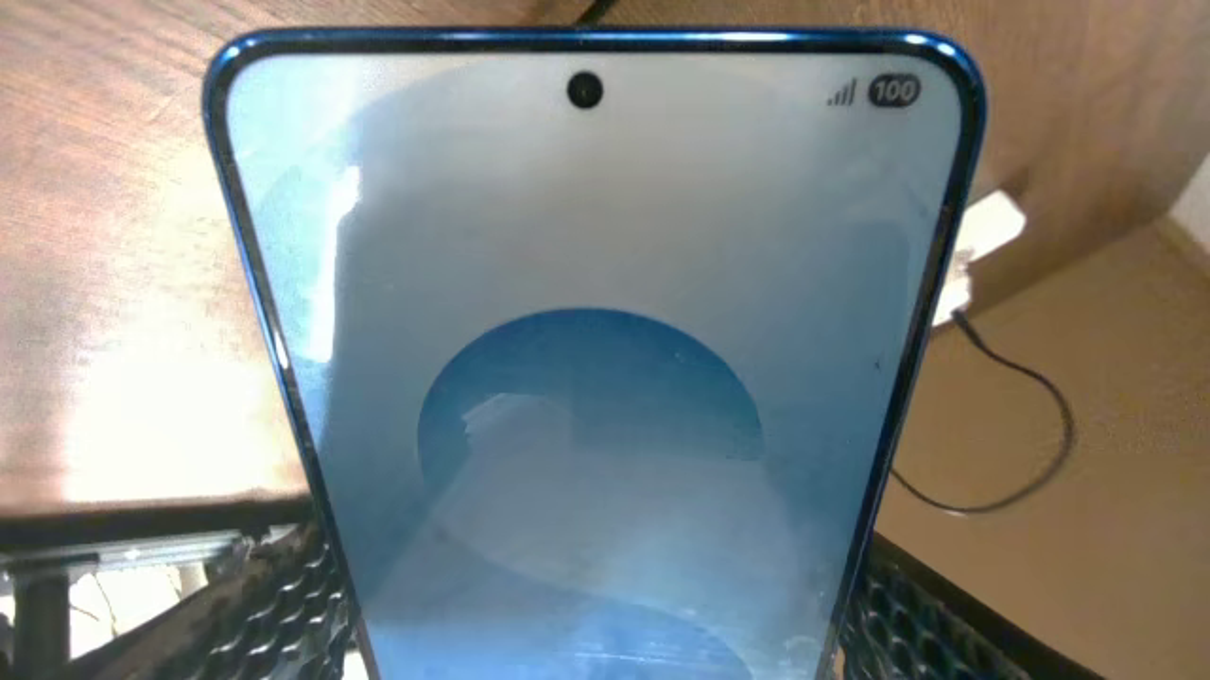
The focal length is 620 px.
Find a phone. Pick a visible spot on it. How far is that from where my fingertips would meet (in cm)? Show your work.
Where the fingertips would meet: at (599, 558), depth ≈ 9.5 cm
Phone: at (594, 233), depth ≈ 6.5 cm
Forward = object depth - fingertip depth = 6.5 - 9.5 = -3.0 cm
Right of the fingertips ≈ 0.0 cm
Down from the fingertips ≈ -4.5 cm
Total distance = √(forward² + right² + down²) = √((-3.0)² + 0.0² + (-4.5)²) = 5.4 cm
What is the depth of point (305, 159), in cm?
6.2
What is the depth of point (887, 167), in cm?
6.0
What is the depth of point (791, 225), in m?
0.064
